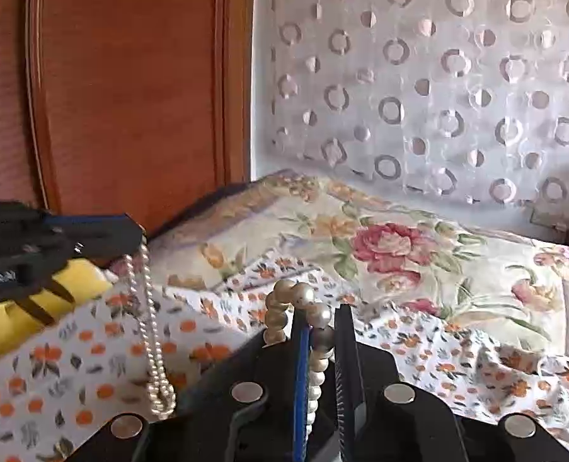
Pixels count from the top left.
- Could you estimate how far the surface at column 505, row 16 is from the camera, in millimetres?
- Roughly 1454 millimetres from the viewpoint.
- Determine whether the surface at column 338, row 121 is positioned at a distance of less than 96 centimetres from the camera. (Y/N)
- N
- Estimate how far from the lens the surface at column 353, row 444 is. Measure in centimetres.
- Depth: 6.9 centimetres.
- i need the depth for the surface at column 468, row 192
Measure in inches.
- Somewhere near 76.2 inches.
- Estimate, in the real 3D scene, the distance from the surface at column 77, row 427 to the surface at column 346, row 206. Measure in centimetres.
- It's about 120.3 centimetres.
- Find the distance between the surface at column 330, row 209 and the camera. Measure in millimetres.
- 1366 millimetres or so.
